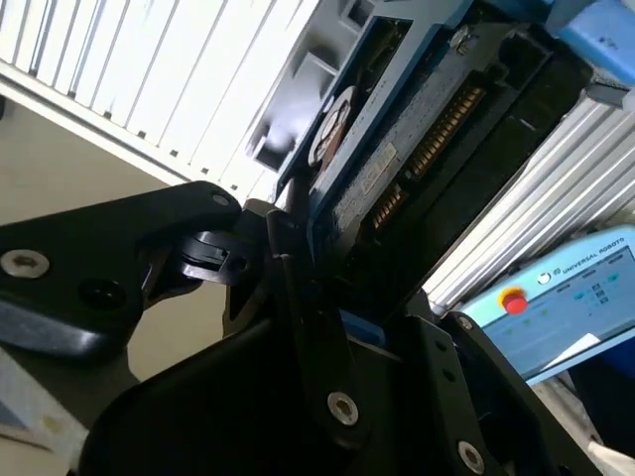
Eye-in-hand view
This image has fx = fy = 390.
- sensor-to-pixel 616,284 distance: 21 inches.
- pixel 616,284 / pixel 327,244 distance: 23 inches.
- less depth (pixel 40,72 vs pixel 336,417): Pixel 336,417.
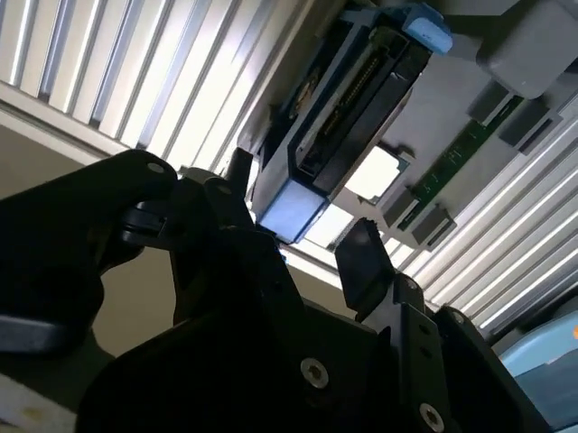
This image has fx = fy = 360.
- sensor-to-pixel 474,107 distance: 11 inches.
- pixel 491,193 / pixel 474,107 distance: 4 inches.
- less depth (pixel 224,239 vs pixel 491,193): Pixel 224,239.
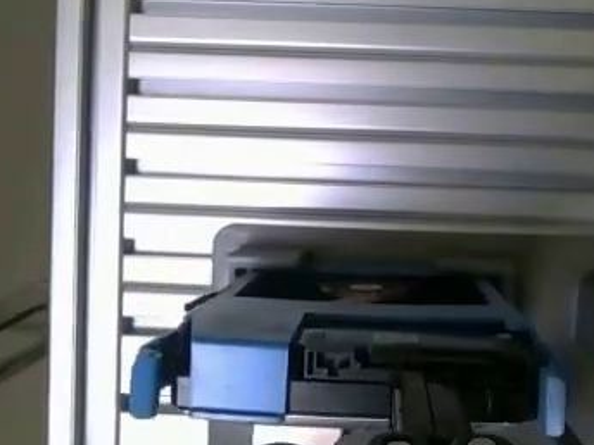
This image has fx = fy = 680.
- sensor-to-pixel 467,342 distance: 7 inches.
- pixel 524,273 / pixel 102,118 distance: 9 inches.
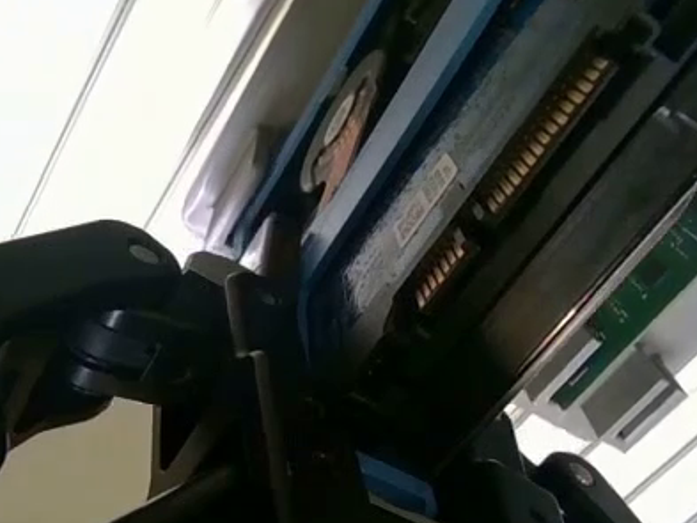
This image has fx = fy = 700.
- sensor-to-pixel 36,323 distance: 3 inches.
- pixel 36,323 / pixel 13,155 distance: 7 inches.
